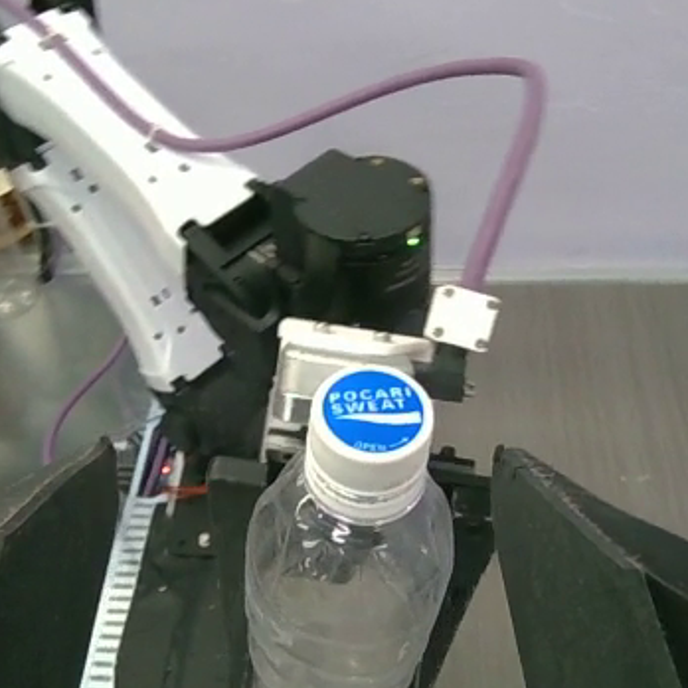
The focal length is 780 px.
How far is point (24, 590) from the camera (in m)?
0.101
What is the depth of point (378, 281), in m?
0.312
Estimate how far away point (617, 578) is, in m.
0.087
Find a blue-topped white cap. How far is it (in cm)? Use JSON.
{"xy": [372, 422], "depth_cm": 18.0}
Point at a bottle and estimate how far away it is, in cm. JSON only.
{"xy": [348, 536], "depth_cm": 20.2}
